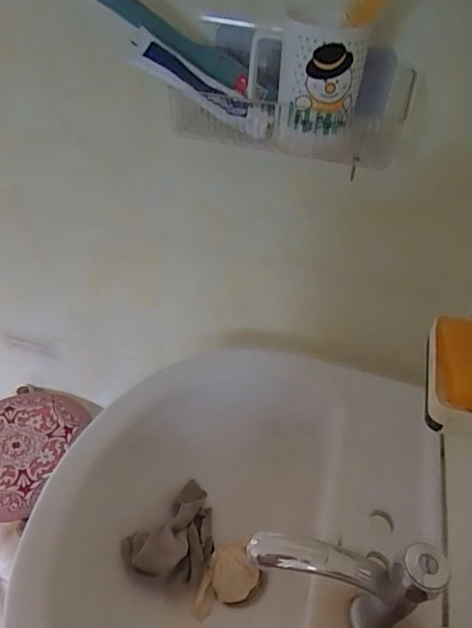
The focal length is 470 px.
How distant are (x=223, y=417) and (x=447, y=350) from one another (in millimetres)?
346

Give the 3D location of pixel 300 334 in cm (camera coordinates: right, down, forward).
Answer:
(10.3, 3.3, 73.9)

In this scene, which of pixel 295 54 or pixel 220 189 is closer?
pixel 295 54

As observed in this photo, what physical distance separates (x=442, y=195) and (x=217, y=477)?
495mm

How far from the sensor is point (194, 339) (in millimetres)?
822

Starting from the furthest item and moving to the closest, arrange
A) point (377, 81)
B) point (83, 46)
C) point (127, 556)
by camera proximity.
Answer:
point (83, 46) > point (127, 556) > point (377, 81)

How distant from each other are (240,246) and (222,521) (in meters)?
0.403

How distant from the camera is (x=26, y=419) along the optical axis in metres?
0.998

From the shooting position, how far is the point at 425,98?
1.731 ft

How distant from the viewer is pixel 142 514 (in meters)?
0.608

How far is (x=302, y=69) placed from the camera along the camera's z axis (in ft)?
1.465

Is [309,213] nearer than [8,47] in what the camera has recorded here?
Yes

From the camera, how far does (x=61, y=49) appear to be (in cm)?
72.4

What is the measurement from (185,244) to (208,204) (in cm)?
10.1

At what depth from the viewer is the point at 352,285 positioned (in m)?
0.670

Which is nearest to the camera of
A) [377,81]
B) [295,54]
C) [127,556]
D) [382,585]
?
[382,585]

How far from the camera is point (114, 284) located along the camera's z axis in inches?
32.35

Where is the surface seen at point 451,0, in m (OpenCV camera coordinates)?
(0.202, -0.293, 0.455)

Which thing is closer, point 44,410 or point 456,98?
point 456,98

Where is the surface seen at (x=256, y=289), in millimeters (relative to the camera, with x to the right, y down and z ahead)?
(33, -37, 732)

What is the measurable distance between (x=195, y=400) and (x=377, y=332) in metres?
0.288

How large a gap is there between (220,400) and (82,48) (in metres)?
0.549

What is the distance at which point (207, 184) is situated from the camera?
612 millimetres
